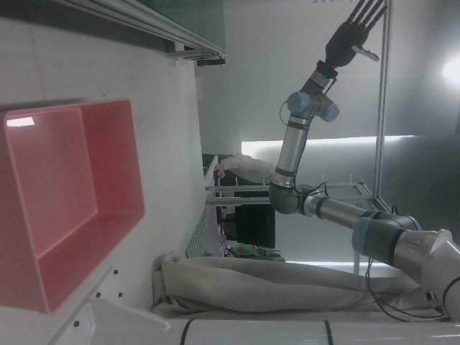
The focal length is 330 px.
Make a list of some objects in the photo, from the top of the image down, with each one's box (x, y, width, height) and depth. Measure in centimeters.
1. metal frame: [54, 0, 172, 58]; 42.1 cm
2. metal frame: [373, 0, 19, 207]; 142.1 cm
3. metal frame: [167, 49, 48, 11]; 121.6 cm
4. pink plastic bin: [0, 100, 144, 213]; 60.2 cm
5. metal frame: [206, 182, 175, 29]; 188.0 cm
6. beige cloth: [152, 254, 284, 67]; 95.6 cm

